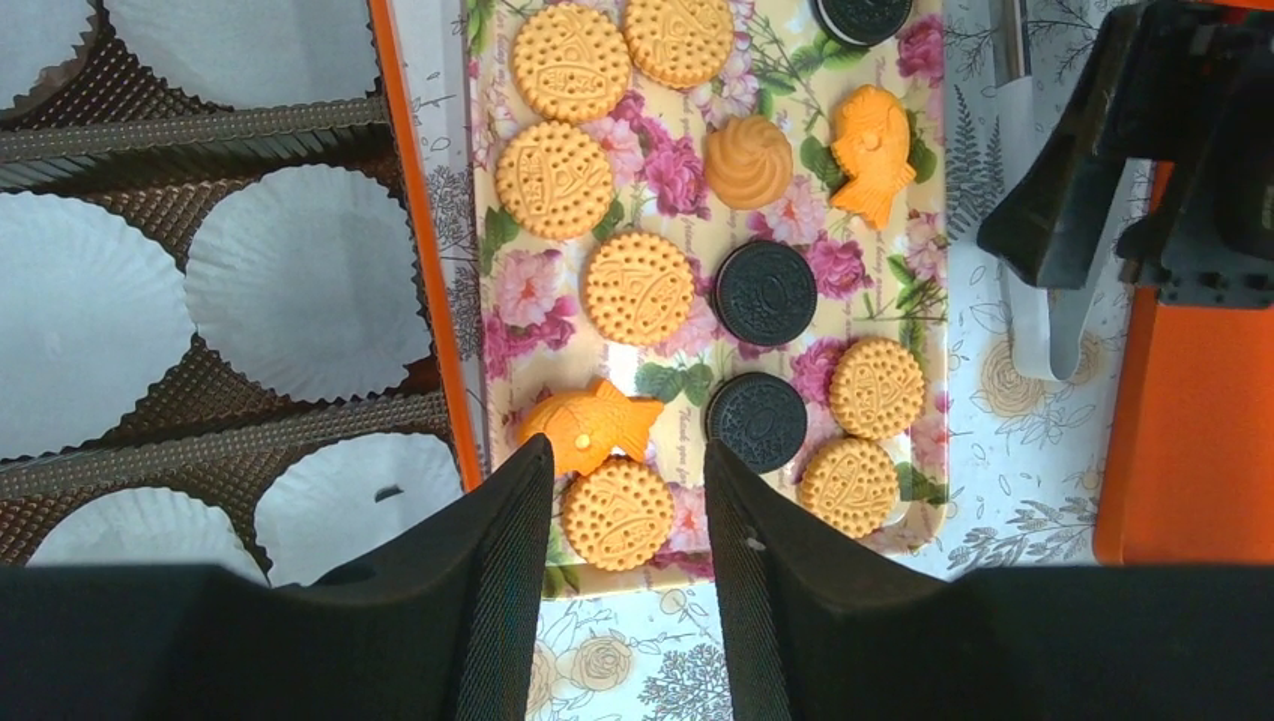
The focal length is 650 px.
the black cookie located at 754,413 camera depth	0.29 m
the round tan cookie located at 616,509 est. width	0.05 m
